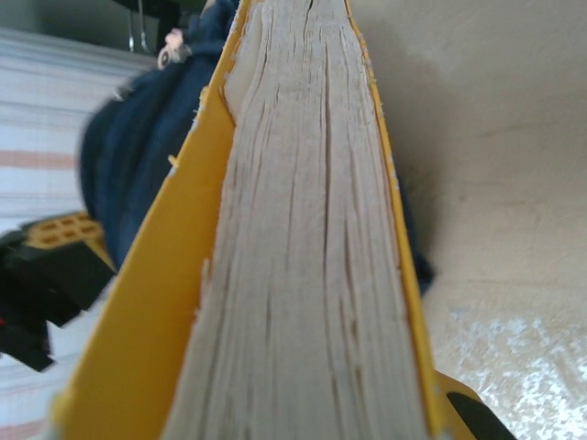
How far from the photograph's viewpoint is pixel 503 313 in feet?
0.716

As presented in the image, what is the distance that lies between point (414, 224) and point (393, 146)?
6.7cm

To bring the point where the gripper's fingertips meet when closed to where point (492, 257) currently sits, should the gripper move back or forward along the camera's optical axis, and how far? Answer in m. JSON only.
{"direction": "forward", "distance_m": 0.130}

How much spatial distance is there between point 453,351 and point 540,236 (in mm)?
100

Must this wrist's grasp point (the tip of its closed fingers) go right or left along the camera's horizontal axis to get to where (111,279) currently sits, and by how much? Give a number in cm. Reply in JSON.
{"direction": "left", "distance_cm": 12.3}

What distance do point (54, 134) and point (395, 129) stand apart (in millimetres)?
780

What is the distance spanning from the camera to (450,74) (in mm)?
245

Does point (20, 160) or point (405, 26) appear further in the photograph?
point (20, 160)

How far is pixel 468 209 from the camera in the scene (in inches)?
9.32

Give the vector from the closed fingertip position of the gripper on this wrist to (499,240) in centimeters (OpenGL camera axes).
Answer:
(12.5, 2.2, -12.6)

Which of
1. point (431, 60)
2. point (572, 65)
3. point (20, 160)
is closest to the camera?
point (572, 65)

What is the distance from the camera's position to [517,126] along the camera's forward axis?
0.209m

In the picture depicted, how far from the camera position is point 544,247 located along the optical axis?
7.81 inches

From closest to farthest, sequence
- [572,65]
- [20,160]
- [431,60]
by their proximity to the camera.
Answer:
[572,65] → [431,60] → [20,160]

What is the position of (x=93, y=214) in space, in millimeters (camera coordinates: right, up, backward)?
(-142, 3, -249)

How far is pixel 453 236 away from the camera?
24.6cm

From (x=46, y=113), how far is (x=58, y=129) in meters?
0.040

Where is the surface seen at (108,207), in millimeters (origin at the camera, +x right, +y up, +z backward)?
(-127, 8, -242)

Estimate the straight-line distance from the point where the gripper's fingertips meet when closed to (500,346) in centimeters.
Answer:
18.5

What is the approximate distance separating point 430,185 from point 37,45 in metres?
0.868

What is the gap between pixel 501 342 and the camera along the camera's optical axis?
8.66 inches

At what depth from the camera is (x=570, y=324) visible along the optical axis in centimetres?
18.9

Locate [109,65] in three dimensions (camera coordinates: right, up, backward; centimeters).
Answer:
(-44.4, 36.8, -85.0)

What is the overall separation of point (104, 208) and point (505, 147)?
0.860ft

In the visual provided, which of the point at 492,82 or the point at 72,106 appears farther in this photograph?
the point at 72,106

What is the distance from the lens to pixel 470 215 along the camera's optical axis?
23.5 centimetres

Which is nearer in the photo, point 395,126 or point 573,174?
point 573,174
